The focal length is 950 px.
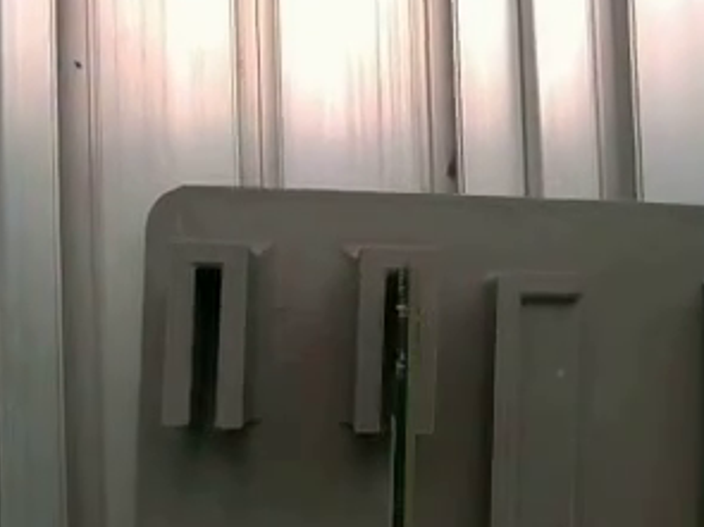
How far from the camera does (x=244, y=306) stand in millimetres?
179

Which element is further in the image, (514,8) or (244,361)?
(514,8)

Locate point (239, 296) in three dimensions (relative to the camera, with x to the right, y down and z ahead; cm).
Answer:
(-2.1, 0.7, 17.9)

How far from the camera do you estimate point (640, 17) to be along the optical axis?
21.7 centimetres

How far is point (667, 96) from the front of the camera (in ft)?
0.707

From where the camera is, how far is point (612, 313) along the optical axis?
202mm

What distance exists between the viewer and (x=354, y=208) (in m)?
0.203

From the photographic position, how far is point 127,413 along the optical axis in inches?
8.00

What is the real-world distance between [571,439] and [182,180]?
0.100 m

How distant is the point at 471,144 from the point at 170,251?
0.073m

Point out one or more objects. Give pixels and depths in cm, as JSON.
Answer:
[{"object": "ram", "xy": [399, 451], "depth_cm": 15.7}]

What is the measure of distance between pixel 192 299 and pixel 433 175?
0.064 metres

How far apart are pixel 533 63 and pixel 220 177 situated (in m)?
0.075

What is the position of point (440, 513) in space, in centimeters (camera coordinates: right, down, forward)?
(1.9, 5.3, 19.6)

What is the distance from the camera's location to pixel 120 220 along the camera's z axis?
20.8 centimetres

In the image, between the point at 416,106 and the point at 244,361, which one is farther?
the point at 416,106

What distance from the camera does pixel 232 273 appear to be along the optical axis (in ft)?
0.592
